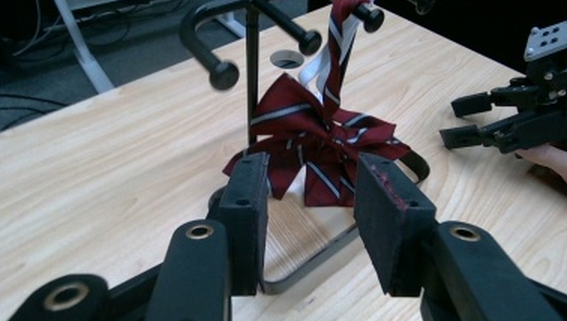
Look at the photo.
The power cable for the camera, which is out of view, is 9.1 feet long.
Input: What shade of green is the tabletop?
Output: It isn't green; it's light wood-coloured.
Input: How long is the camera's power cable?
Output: The camera's power cable is 9.1 feet long.
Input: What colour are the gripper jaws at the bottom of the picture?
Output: Black
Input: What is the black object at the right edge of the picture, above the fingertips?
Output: Another robotic gripper
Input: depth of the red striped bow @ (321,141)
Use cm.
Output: 25 centimeters
